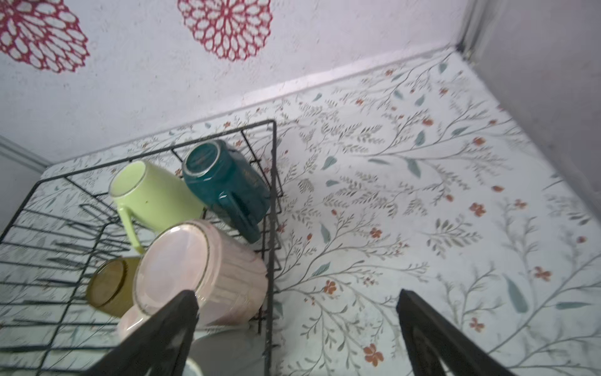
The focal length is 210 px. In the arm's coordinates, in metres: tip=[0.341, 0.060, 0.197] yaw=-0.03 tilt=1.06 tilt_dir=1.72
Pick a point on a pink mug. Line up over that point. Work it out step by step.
Pink mug: pixel (208, 270)
Spot straight below the gripper: (344, 315)
Offset right in the picture ≈ -0.092 m
Offset up in the picture ≈ 0.028 m
Picture right, in the arm's axes = (cos(yaw), sin(yaw)) = (cos(-0.03), sin(-0.03)) = (1.000, -0.030)
Picture up, in the arm's axes = (-sin(yaw), cos(yaw)) = (0.030, 1.000)
Move = offset right * picture right + offset up * picture up = -0.092 * (1.000, -0.030) + 0.028 * (0.030, 1.000) = (-0.091, 0.031) m
New position = tip + move = (0.341, 0.060) + (-0.091, 0.031) = (0.250, 0.091) m
Distance to move = sqrt((-0.091)^2 + 0.031^2) = 0.096 m
Already lined up (within 0.02 m)? 0.096 >= 0.02, so no
